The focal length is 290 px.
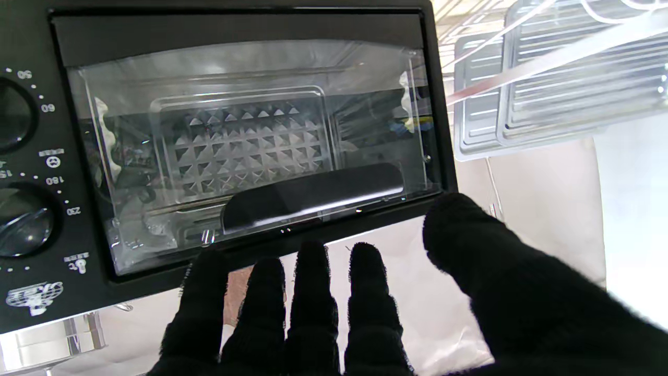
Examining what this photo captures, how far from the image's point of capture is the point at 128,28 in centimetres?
16.3

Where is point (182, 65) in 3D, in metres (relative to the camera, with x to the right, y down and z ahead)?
(-0.085, -0.074, 0.174)

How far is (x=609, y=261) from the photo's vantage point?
741 millimetres

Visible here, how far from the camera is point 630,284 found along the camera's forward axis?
71.7 centimetres

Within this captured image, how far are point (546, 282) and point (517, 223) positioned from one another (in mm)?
731

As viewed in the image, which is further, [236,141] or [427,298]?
[427,298]

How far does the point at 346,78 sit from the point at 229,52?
8.2 cm

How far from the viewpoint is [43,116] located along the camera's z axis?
14.5 centimetres

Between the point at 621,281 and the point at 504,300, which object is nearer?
the point at 504,300

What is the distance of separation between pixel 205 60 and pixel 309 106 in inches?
2.85

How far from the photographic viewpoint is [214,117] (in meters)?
0.182

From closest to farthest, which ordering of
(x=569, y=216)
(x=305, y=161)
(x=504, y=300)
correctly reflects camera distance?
1. (x=504, y=300)
2. (x=305, y=161)
3. (x=569, y=216)

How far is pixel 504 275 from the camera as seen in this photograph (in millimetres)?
64

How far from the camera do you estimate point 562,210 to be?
0.701 meters

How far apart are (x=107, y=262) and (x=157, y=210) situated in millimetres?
37

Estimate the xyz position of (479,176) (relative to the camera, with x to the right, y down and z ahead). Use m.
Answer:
(0.354, -0.024, 0.641)

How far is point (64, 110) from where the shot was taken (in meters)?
0.149

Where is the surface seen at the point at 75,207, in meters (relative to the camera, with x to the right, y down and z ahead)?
(-0.130, 0.011, 0.148)

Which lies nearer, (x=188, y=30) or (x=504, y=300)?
(x=504, y=300)

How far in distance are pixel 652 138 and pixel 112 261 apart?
3.552ft

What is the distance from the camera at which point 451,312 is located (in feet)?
1.938

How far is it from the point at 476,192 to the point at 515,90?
0.309 meters

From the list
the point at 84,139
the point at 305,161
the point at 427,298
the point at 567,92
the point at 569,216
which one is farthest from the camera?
the point at 569,216
